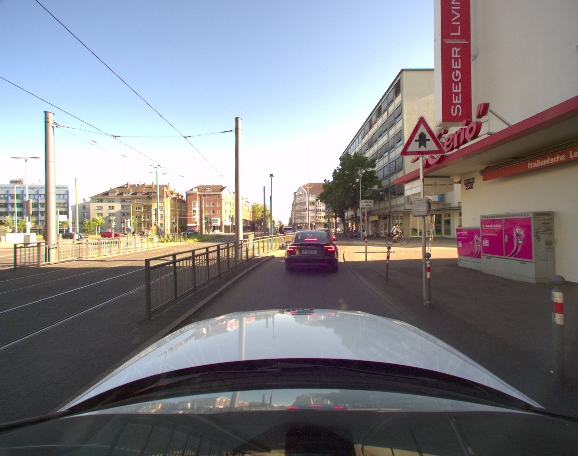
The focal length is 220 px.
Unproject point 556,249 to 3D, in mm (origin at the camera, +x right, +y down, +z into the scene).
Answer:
(6283, 527, 5155)

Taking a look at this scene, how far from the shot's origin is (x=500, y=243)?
19.7ft

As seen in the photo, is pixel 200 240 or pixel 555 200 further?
pixel 200 240

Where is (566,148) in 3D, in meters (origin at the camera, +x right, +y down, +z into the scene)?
(5.83, -1.65, 4.60)

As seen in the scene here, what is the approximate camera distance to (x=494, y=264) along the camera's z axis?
615cm

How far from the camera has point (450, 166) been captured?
696 centimetres

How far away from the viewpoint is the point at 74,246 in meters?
9.82

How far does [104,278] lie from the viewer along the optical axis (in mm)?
6439

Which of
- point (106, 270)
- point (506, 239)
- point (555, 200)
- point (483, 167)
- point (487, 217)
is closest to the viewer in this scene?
point (555, 200)

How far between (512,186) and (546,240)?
5.62ft

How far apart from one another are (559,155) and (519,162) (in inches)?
32.6

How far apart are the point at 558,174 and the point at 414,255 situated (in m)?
6.14

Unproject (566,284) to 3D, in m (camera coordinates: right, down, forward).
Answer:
(6.26, 1.31, 4.95)

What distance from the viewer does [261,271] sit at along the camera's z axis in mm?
7472

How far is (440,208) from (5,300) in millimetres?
28943

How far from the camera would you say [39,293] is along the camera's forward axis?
4985mm

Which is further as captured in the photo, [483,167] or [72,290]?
[483,167]

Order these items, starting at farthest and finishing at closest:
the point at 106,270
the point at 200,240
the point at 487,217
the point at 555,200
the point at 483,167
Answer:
the point at 200,240 > the point at 106,270 > the point at 483,167 > the point at 487,217 > the point at 555,200

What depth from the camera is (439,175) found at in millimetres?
8023

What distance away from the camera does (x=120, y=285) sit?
5593 millimetres

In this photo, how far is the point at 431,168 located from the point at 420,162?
3.92 meters

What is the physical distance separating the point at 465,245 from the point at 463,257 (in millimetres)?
461

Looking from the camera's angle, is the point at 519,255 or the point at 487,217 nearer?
the point at 519,255
